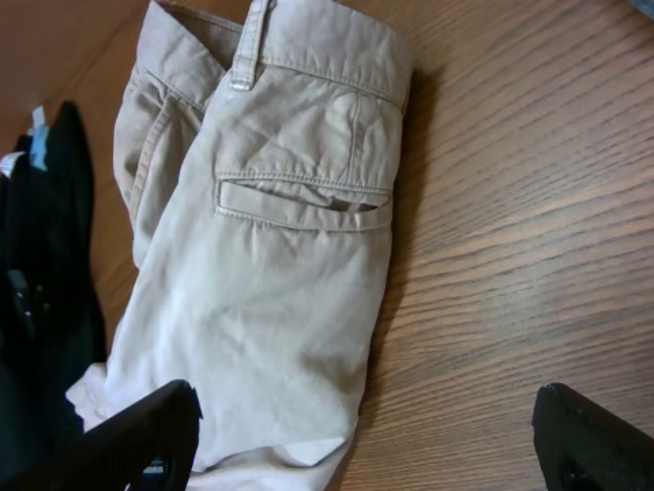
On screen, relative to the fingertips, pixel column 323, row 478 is lower.
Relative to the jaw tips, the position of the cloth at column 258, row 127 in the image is higher.
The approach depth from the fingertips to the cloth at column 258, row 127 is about 16 centimeters.
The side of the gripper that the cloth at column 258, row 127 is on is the left.
